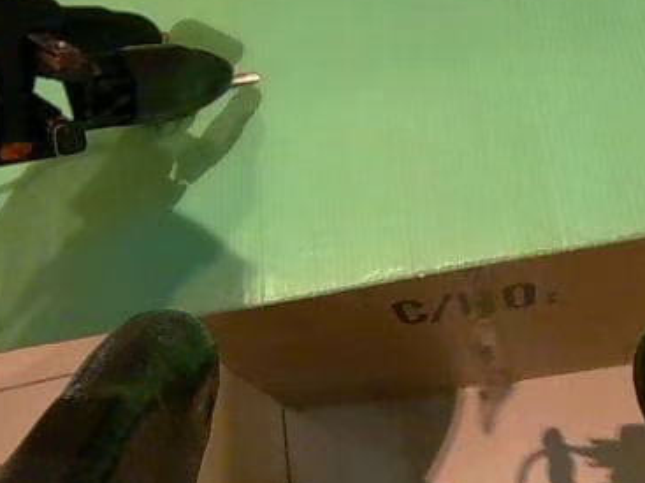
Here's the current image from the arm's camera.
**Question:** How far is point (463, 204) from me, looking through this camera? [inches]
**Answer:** Point (463, 204) appears at a camera distance of 11.1in.

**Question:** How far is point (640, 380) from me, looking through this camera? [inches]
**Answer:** Point (640, 380) appears at a camera distance of 3.8in.

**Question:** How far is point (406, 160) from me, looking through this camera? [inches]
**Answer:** Point (406, 160) appears at a camera distance of 11.8in.

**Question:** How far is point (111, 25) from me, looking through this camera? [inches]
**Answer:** Point (111, 25) appears at a camera distance of 11.5in.

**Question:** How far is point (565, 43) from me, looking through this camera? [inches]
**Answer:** Point (565, 43) appears at a camera distance of 11.8in.

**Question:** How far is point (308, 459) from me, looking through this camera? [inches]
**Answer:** Point (308, 459) appears at a camera distance of 29.2in.

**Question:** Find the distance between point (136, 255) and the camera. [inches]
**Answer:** In this image, the depth of point (136, 255) is roughly 12.7in.

